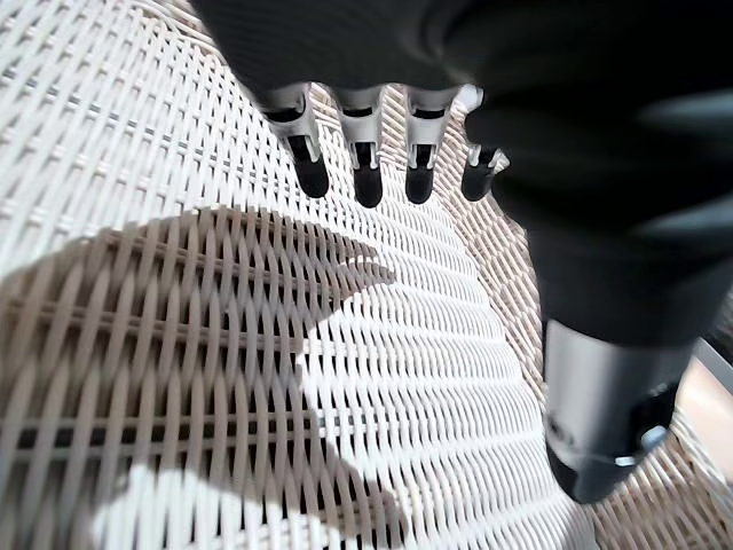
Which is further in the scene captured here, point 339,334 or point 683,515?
point 683,515

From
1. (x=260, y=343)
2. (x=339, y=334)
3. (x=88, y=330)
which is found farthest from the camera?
(x=339, y=334)

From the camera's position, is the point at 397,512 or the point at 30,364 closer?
the point at 30,364

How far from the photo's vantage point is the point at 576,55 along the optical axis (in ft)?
0.14

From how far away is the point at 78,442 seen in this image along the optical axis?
3.17 inches

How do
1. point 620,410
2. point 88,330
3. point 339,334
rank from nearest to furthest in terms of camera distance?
point 620,410, point 88,330, point 339,334

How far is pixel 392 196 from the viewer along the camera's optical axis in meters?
0.25

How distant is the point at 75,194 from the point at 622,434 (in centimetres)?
15.6

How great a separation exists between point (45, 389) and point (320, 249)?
11.1 cm

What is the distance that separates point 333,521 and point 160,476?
5.1 cm

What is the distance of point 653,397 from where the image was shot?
0.06 metres

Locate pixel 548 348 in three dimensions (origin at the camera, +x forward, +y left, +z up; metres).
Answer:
(0.072, -0.035, -0.011)

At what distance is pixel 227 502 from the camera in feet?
0.31

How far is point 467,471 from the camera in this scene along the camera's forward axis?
0.511 ft

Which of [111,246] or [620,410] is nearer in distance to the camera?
[620,410]

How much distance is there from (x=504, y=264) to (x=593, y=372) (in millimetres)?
206

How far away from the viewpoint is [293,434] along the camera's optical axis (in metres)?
0.11

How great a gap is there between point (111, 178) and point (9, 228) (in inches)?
1.39

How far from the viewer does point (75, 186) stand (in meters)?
0.11

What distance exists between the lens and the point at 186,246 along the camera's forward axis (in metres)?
0.12

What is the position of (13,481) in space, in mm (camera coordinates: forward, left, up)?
(71, 73, -38)

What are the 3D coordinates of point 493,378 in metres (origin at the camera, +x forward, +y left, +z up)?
(0.209, -0.069, -0.048)

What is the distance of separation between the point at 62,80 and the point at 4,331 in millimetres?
99
